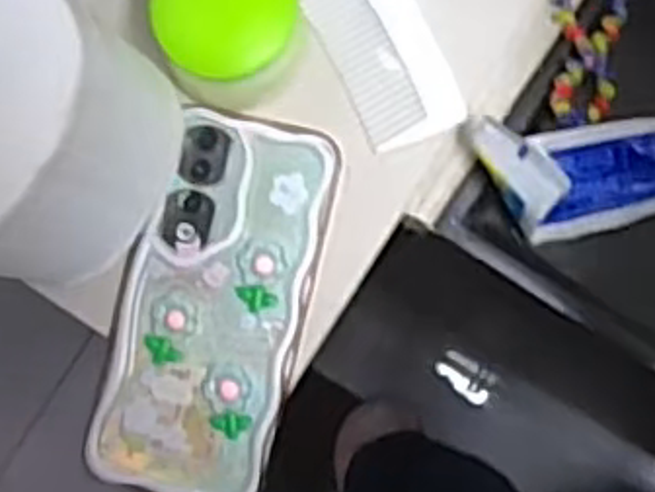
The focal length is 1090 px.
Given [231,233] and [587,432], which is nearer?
[231,233]

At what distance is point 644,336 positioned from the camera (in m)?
0.570

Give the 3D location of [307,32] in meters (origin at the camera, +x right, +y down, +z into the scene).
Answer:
(-0.009, -0.095, 0.484)

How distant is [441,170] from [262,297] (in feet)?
0.463

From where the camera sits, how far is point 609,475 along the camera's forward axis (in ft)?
4.380

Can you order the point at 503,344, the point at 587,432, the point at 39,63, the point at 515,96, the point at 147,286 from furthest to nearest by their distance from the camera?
the point at 503,344 → the point at 587,432 → the point at 515,96 → the point at 147,286 → the point at 39,63

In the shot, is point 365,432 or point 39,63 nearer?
point 39,63

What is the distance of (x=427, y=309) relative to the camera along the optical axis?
1.756m

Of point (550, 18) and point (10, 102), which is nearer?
point (10, 102)

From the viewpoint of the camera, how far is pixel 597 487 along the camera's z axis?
1.311 meters

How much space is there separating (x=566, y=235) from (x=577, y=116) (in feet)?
0.202

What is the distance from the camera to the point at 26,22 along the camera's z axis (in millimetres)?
345

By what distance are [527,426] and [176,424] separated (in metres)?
1.044

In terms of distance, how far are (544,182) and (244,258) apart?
0.149 m

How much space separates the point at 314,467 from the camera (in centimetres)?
128.6

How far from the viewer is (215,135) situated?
1.540 ft

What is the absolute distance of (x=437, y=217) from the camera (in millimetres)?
561

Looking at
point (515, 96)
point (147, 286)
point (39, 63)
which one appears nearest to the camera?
point (39, 63)

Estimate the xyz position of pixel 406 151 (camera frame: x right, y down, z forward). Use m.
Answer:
(0.034, -0.041, 0.480)

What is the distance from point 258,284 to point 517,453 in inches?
38.05

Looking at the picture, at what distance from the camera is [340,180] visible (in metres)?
0.474

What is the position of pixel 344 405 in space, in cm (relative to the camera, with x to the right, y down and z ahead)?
(1.9, 18.9, 131.0)

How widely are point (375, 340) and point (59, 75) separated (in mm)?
1428
